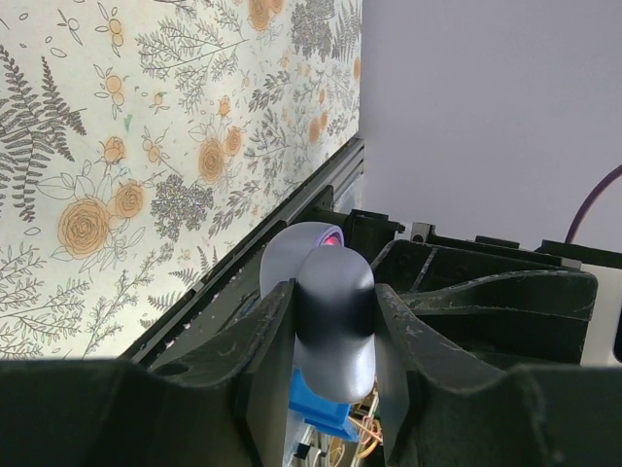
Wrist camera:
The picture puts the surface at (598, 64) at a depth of 66.1 centimetres.
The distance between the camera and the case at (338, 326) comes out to 13.2 centimetres.
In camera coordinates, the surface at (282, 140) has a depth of 54.0 centimetres.
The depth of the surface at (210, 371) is 7.3 centimetres.
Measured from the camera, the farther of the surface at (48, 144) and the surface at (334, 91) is the surface at (334, 91).
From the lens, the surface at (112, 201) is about 30.9 centimetres away.
